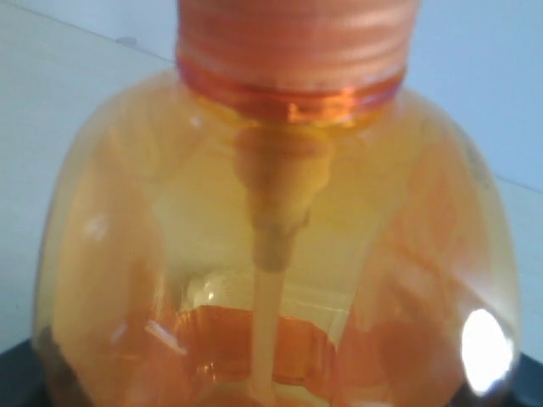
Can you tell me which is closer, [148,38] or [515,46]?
[515,46]

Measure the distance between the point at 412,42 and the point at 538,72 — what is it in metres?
0.109

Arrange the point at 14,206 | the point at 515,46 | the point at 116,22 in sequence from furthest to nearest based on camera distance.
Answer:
the point at 116,22 > the point at 515,46 > the point at 14,206

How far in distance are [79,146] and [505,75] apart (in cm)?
36.0

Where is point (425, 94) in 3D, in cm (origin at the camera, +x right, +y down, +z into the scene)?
(14.6, -8.6, 39.4)

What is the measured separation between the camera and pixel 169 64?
1.404 ft

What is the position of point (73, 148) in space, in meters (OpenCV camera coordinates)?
(-0.152, -0.029, 0.324)

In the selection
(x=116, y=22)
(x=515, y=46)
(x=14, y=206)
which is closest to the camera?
(x=14, y=206)

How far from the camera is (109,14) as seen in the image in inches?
15.99

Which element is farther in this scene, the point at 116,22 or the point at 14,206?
the point at 116,22

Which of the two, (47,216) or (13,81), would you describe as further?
(13,81)

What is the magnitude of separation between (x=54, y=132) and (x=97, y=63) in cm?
10.0

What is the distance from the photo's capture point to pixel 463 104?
39.4 cm

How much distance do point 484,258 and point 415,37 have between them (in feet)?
0.654

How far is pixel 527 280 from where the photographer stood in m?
0.364

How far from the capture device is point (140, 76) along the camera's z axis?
0.402 meters

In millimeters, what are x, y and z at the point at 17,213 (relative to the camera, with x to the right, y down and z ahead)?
(-167, 18, 280)

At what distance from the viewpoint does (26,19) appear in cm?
41.1

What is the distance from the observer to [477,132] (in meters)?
0.414

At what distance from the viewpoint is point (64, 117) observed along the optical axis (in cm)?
34.4

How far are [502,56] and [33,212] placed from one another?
1.256 ft

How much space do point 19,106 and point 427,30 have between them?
33.9cm

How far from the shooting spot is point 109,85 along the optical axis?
0.382 meters
